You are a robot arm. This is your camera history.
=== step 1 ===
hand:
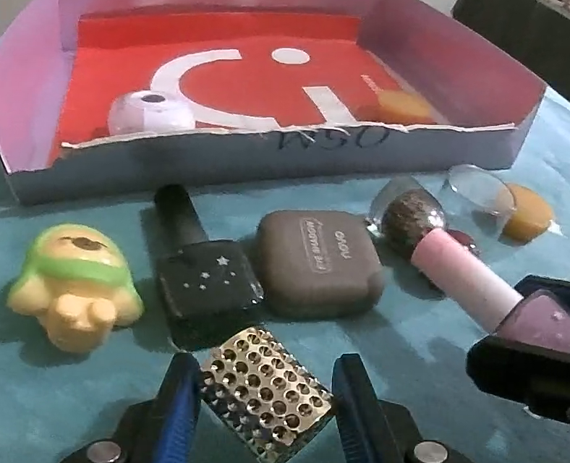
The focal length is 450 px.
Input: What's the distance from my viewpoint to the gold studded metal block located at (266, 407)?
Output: 9.7 centimetres
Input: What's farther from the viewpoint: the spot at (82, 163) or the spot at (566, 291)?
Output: the spot at (82, 163)
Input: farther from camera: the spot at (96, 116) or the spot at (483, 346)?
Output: the spot at (96, 116)
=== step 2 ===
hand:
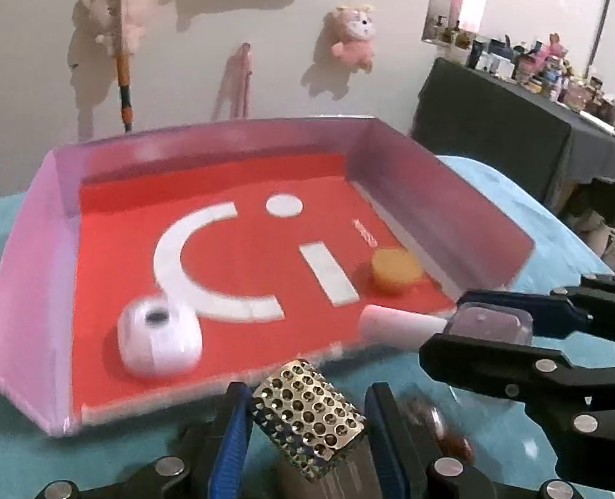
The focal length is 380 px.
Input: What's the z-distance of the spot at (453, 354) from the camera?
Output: 12.2 centimetres
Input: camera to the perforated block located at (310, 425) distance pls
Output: 9.5 centimetres
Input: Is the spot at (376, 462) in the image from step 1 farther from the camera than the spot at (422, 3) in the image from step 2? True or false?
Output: false
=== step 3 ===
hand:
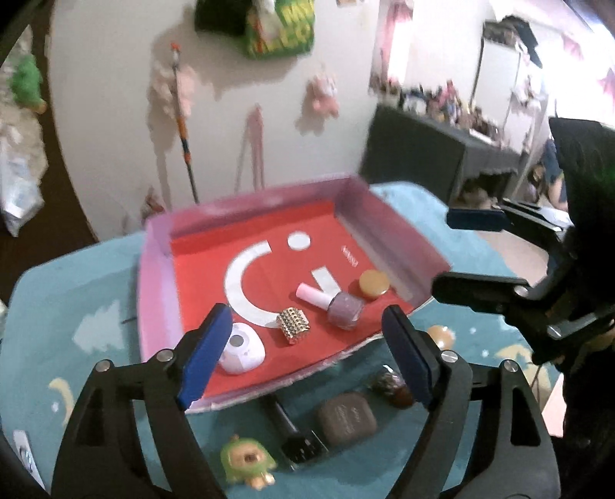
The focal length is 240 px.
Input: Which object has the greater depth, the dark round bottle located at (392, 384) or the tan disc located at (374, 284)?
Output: the tan disc
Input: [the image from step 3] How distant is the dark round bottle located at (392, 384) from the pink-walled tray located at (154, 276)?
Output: 27.4 centimetres
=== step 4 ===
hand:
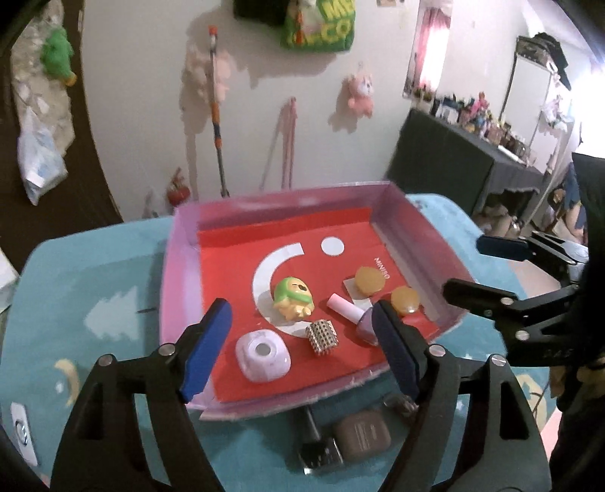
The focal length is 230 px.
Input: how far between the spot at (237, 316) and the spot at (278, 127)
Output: 110.2 centimetres
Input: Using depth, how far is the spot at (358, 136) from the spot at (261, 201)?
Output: 121.0 centimetres
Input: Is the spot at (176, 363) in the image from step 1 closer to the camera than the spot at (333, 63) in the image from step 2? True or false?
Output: true
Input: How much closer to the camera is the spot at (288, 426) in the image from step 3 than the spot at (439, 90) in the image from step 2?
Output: 121.6 centimetres
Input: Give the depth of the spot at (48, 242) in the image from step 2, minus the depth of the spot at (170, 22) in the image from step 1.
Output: -11.3 centimetres
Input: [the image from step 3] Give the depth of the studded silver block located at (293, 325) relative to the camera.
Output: 22.2 centimetres
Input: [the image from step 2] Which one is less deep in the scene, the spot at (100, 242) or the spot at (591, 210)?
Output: the spot at (100, 242)
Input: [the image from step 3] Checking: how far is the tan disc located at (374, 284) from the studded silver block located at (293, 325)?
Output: 11.1 centimetres
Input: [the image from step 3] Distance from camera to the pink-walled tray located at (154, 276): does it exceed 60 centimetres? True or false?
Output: false
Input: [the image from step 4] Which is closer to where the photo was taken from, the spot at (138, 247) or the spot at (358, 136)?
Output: the spot at (138, 247)
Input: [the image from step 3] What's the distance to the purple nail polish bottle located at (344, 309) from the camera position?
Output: 24.5 centimetres
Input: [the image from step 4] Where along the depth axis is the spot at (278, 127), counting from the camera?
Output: 110.8 centimetres
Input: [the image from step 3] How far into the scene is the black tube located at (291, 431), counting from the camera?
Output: 15.3 centimetres
